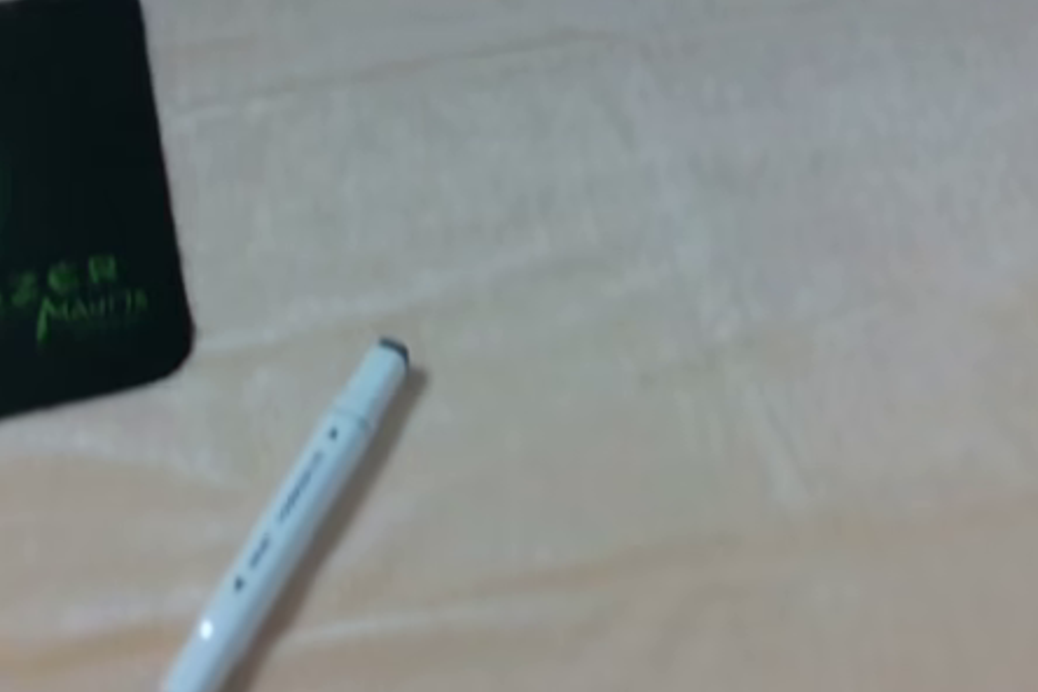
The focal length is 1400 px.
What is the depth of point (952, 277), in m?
0.502
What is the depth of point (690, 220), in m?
0.527
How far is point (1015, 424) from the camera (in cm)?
46.0
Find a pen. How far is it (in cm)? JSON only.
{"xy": [232, 618], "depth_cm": 41.5}
